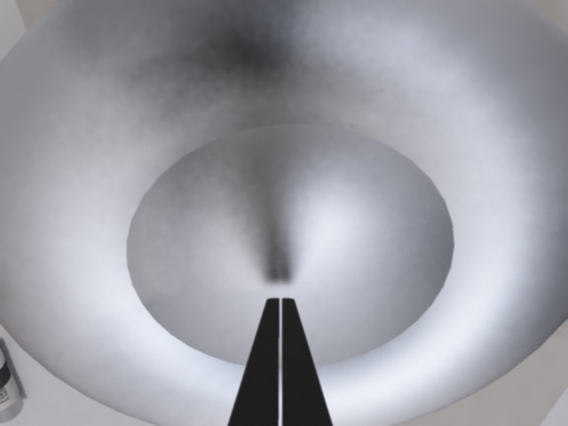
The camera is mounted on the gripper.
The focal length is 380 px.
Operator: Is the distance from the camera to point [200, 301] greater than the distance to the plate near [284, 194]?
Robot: yes
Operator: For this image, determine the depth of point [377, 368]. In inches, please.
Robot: It's about 7.1 in away.
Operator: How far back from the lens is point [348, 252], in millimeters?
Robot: That's 143 mm.
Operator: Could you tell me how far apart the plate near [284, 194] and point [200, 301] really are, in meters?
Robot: It comes to 0.062 m.
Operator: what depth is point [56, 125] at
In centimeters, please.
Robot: About 10.2 cm from the camera.
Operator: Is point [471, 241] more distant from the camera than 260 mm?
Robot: no
